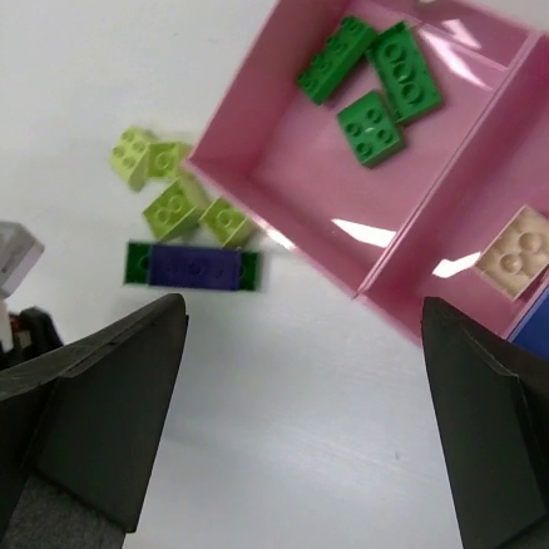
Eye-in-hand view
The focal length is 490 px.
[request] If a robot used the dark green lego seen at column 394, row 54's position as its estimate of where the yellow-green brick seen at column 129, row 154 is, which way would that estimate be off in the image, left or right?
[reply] Right
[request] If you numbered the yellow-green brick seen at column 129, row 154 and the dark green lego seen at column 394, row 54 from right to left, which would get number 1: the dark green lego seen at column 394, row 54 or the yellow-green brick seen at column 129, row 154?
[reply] The dark green lego
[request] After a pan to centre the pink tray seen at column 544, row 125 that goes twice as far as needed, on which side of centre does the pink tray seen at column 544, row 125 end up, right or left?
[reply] Left
